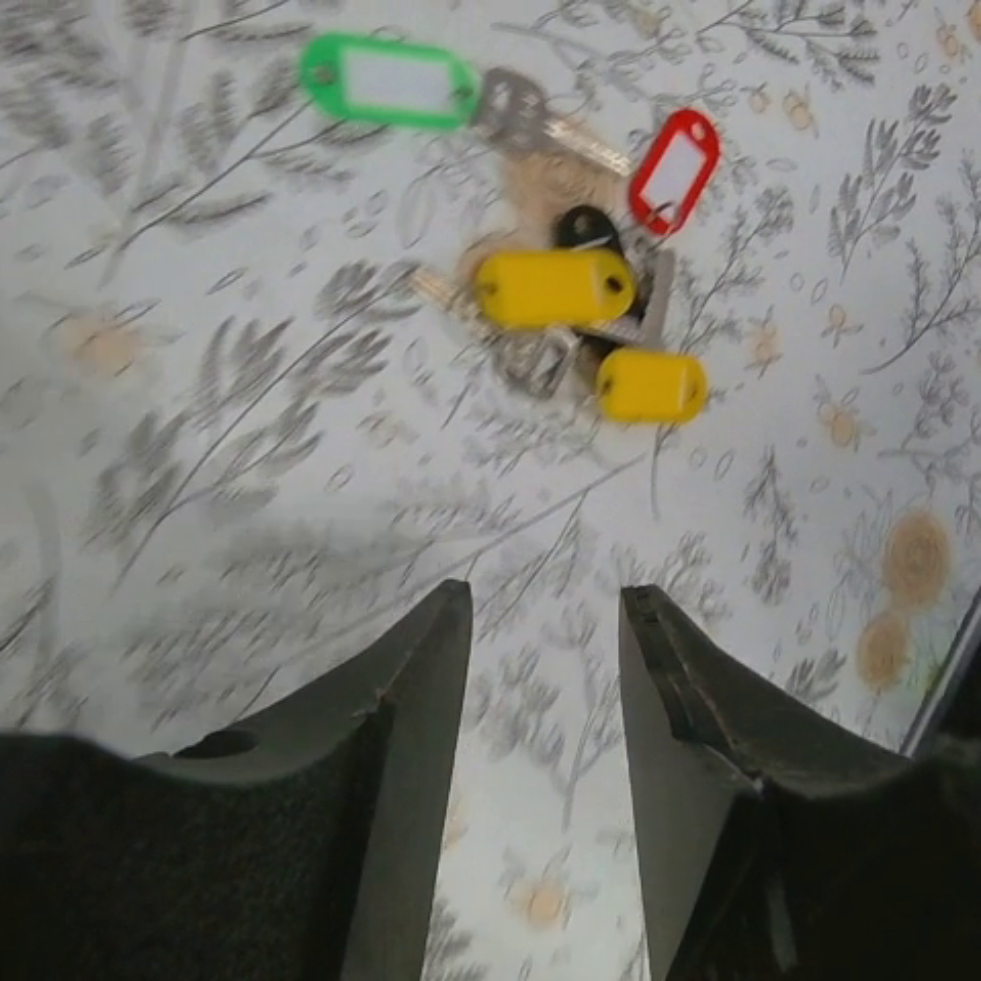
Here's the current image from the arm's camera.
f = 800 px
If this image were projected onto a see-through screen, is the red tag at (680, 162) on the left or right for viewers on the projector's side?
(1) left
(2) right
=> (2)
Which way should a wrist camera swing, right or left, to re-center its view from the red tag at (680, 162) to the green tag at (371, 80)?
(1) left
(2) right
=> (1)
